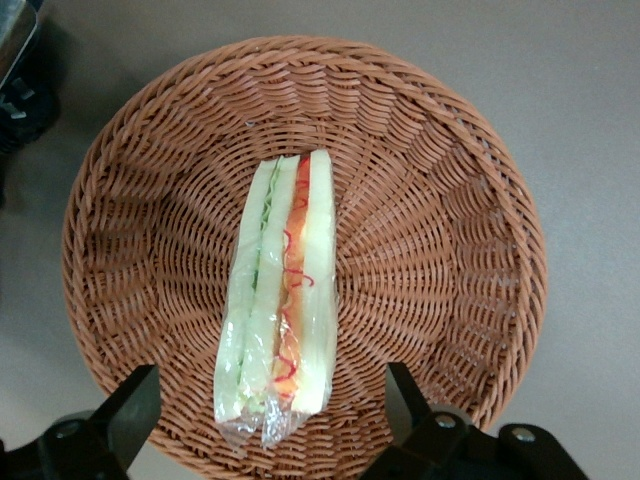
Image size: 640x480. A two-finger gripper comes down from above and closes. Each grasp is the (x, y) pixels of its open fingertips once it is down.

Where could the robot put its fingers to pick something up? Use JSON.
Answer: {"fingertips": [[190, 339], [364, 310]]}

